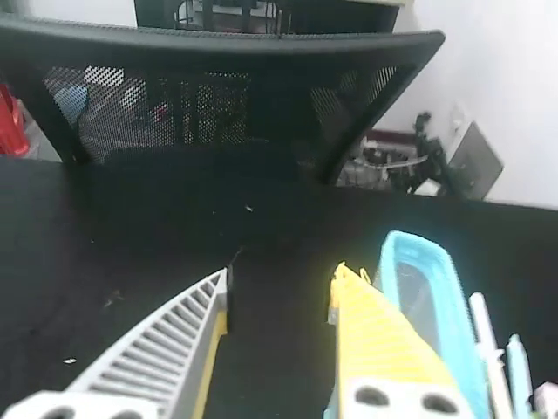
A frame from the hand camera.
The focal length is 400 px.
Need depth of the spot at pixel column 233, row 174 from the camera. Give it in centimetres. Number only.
57.3
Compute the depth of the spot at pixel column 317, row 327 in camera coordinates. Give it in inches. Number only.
15.1
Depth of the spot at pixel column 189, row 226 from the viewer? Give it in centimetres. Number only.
46.7
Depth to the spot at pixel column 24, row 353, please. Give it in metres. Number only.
0.347
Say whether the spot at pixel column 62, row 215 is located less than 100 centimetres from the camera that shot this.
Yes
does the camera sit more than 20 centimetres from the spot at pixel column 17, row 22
Yes
